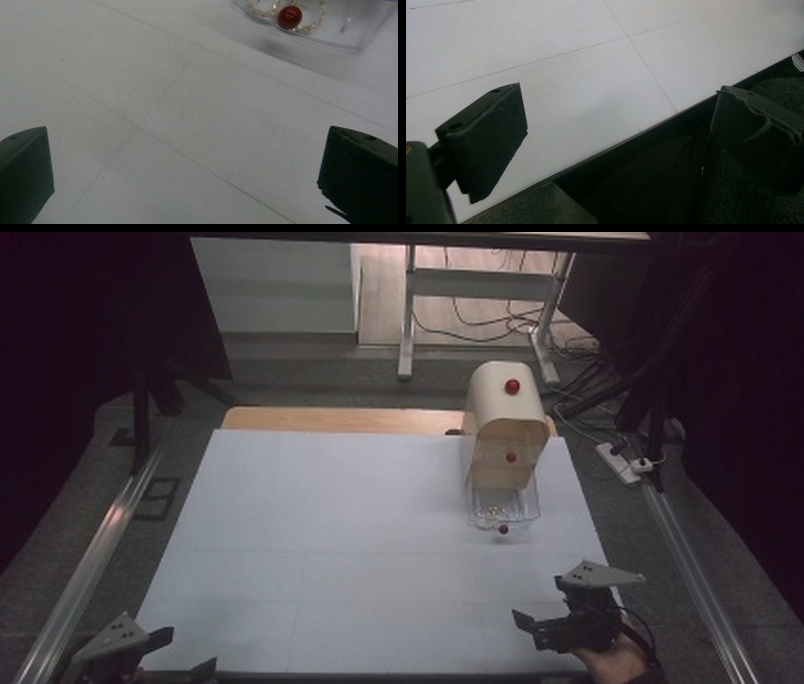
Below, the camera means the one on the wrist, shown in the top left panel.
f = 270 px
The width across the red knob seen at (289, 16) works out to 0.6in.
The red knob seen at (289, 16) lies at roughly 7.9in from the camera.
